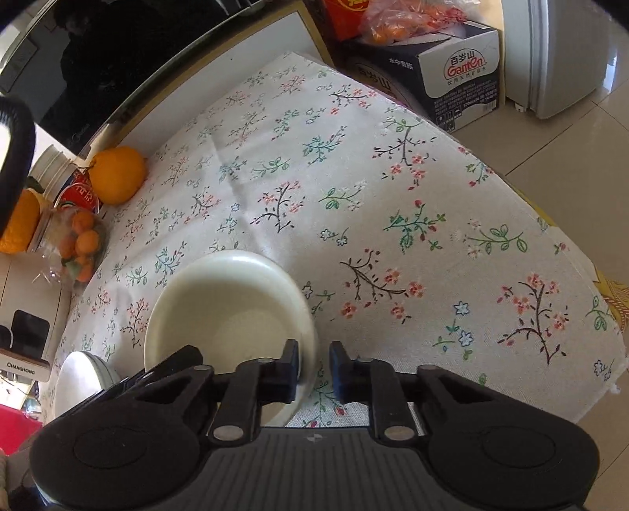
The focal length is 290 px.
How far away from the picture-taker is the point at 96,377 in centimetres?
19.7

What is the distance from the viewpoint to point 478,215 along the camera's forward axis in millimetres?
175

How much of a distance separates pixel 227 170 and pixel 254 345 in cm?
21.7

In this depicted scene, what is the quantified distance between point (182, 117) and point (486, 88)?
2.148 ft

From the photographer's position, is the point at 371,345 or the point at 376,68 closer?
the point at 371,345

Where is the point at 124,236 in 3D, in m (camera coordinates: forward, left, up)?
(0.348, 0.274, 0.059)

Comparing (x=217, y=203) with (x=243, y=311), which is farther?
(x=217, y=203)

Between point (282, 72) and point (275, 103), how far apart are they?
0.093 meters

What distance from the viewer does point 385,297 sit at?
18.1cm

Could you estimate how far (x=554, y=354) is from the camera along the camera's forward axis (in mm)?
122

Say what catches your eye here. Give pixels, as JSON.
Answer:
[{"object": "air fryer", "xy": [23, 353]}]

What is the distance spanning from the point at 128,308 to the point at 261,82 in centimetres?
37.9

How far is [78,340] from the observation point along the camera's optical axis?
32.1 centimetres

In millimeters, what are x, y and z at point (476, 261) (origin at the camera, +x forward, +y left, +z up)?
(165, -102, 10)

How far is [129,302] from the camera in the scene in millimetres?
291

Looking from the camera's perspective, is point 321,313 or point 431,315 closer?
point 431,315

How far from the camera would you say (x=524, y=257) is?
5.99 inches

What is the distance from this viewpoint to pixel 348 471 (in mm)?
45
